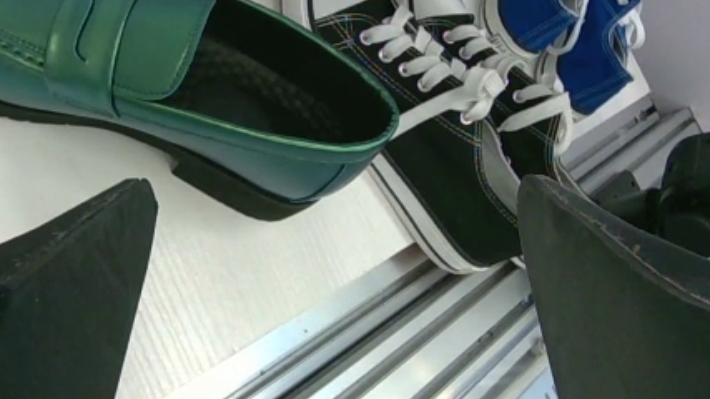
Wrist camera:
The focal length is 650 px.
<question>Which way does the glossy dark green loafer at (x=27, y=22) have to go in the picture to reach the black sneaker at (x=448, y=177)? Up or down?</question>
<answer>Down.</answer>
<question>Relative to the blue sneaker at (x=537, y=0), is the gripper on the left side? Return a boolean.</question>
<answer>True</answer>
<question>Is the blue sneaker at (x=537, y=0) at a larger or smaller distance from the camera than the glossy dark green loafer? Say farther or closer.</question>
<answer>Farther.</answer>
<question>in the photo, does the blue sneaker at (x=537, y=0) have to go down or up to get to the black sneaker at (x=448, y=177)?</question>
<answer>Down.</answer>
